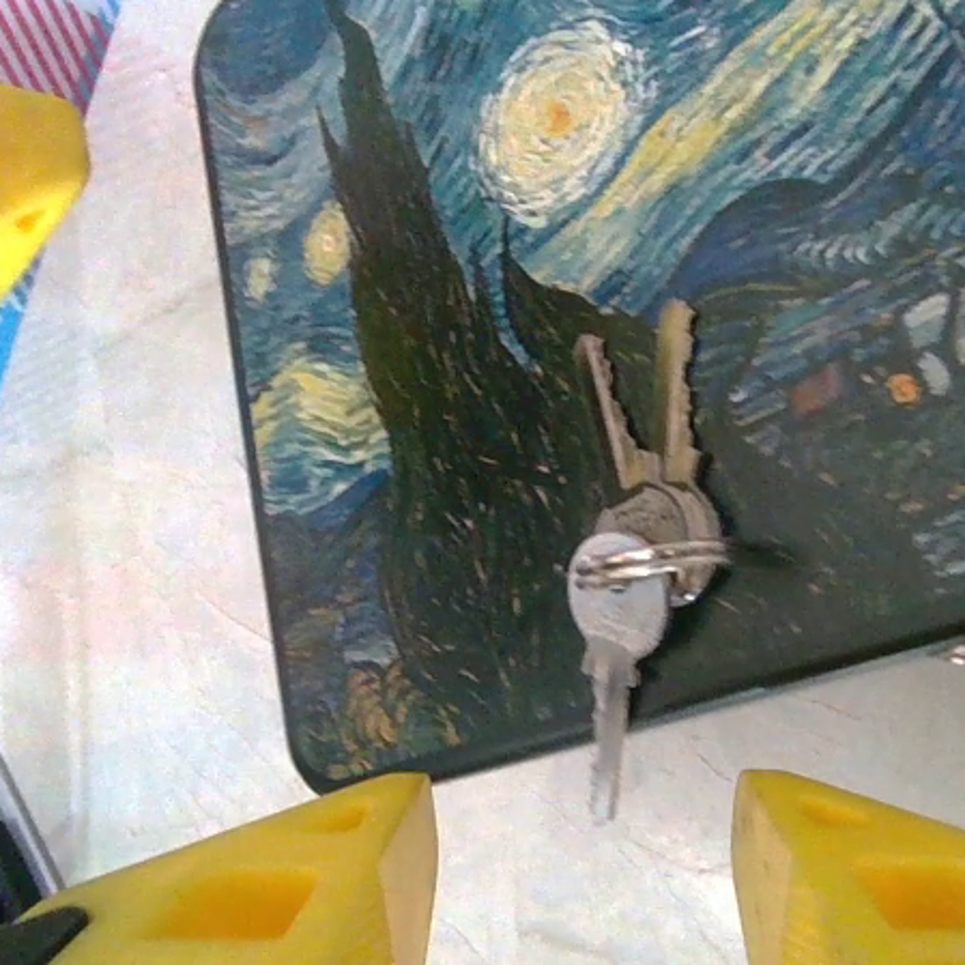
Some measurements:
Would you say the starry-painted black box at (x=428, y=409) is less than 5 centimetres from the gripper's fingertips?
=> no
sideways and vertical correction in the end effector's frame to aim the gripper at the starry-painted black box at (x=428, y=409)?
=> 2.5 centimetres to the left and 2.4 centimetres up
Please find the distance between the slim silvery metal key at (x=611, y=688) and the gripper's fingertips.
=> 2.2 centimetres
